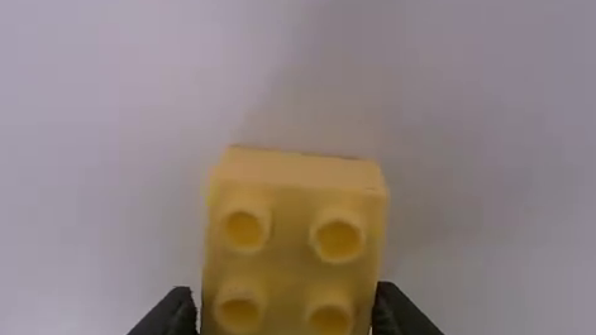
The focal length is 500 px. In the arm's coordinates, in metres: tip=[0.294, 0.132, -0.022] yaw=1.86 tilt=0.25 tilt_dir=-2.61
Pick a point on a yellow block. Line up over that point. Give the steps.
Yellow block: at (298, 257)
Spot straight below the gripper: (286, 312)
Error right in the image ≈ 0.003 m
Error up in the image ≈ 0.015 m
Image right, in the arm's axes = (cos(yaw), sin(yaw)) = (cos(1.86), sin(1.86)) = (-0.285, 0.958)
Image up, in the arm's axes = (-sin(yaw), cos(yaw)) = (-0.958, -0.285)
Move = error right × image right + error up × image up = 0.003 × (-0.285, 0.958) + 0.015 × (-0.958, -0.285) = (-0.015, -0.001) m
Target = tip + move = (0.294, 0.132) + (-0.015, -0.001) = (0.279, 0.131) m
Length of the move = √((-0.015)² + (-0.001)²) = 0.015 m
Lined up before the move (within 0.02 m)? 0.015 < 0.02, so yes
